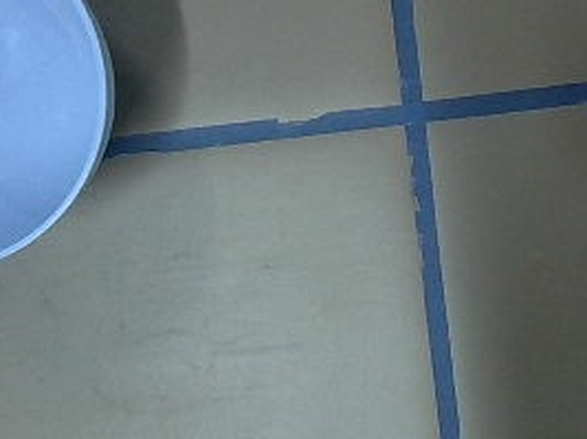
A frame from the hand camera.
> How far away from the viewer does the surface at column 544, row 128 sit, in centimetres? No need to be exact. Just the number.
47
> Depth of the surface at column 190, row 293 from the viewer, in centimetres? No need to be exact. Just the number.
50
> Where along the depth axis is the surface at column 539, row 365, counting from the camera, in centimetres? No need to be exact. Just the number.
48
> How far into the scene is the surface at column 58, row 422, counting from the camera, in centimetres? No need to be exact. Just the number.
52
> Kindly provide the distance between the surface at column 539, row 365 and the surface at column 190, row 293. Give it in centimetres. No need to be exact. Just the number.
17
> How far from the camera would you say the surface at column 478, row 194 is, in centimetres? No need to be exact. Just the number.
48
